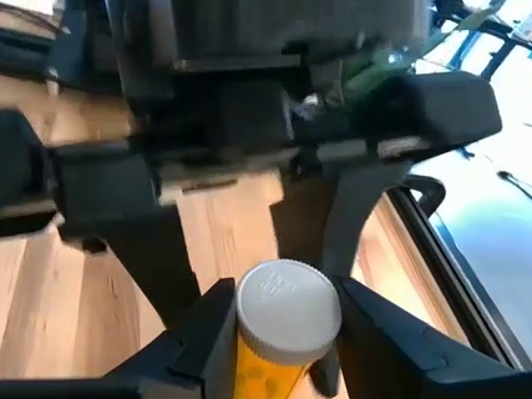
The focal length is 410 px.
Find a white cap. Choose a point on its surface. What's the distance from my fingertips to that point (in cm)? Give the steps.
Where the fingertips would meet: at (289, 293), depth ≈ 10.9 cm
White cap: at (287, 297), depth ≈ 9.8 cm
Ahead = object depth - fingertip depth = 9.8 - 10.9 = -1.1 cm
Right of the fingertips ≈ -0.1 cm
Down from the fingertips ≈ -0.1 cm
Distance = √(ahead² + right² + down²) = √((-1.1)² + (-0.1)² + (-0.1)²) = 1.1 cm
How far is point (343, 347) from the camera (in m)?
0.092
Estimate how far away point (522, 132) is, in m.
3.507
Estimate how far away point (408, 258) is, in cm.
46.0
